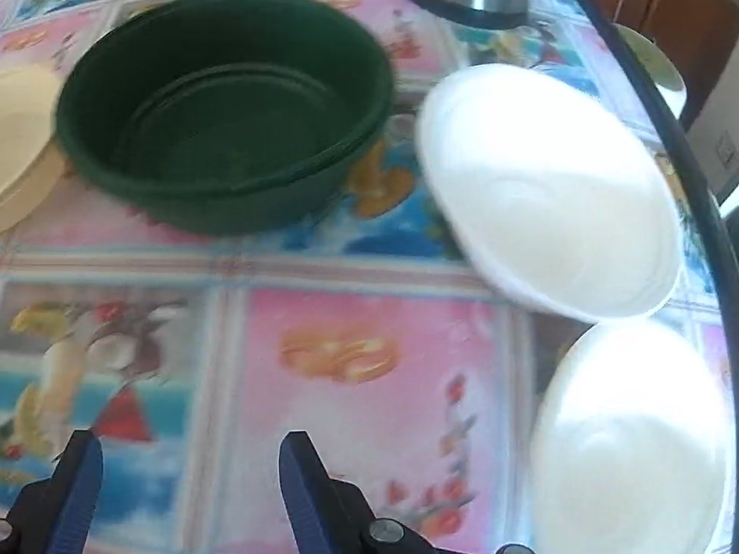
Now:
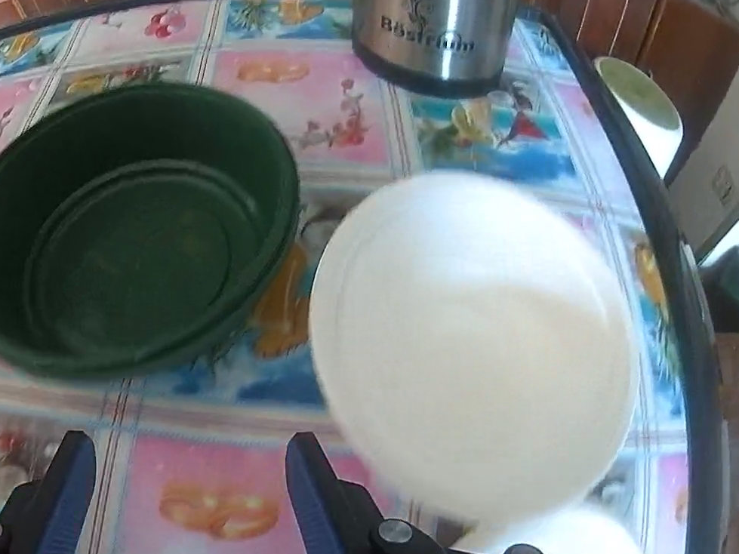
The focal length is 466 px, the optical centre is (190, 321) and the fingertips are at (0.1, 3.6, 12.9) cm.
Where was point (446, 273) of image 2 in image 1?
[511, 154]
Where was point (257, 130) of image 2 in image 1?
[343, 26]
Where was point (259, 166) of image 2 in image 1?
[345, 58]
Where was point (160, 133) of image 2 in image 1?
[244, 36]
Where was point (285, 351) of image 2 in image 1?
[382, 212]
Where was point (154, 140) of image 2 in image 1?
[240, 42]
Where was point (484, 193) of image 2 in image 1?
[543, 83]
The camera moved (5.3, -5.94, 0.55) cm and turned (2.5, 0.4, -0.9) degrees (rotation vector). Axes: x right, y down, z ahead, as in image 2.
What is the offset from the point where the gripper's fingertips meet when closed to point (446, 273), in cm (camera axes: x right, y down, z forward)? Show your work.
In image 1: (511, 154)
Lens distortion: too large to triangulate
Depth: about 20.9 cm
Right of the camera: about 12.9 cm
Down from the camera: about -2.4 cm
Offset = (right, down, depth) - fingertips = (12.9, -2.4, 20.9) - (0.1, 3.6, 12.9) = (12.8, -6.0, 8.0) cm
Between the fingers? no
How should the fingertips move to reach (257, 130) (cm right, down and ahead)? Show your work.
In image 1: (343, 26)
Lens distortion: too large to triangulate
Depth: about 20.9 cm
Right of the camera: about 3.2 cm
Down from the camera: about -9.2 cm
Offset = (right, down, depth) - fingertips = (3.2, -9.2, 20.9) - (0.1, 3.6, 12.9) = (3.1, -12.8, 8.0) cm
Between the fingers? no
